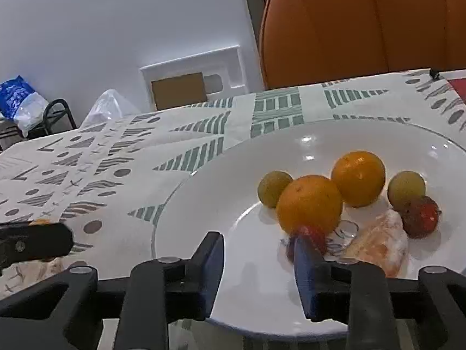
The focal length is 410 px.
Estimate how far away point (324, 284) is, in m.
0.096
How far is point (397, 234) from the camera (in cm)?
21.4
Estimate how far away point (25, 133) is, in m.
1.750
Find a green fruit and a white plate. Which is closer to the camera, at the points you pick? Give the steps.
Green fruit: pixel (265, 189), depth ≈ 29.1 cm
White plate: pixel (256, 300), depth ≈ 21.8 cm
Depths: 21.8 < 29.1
Closer: white plate
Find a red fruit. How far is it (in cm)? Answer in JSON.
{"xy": [422, 212], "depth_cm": 22.1}
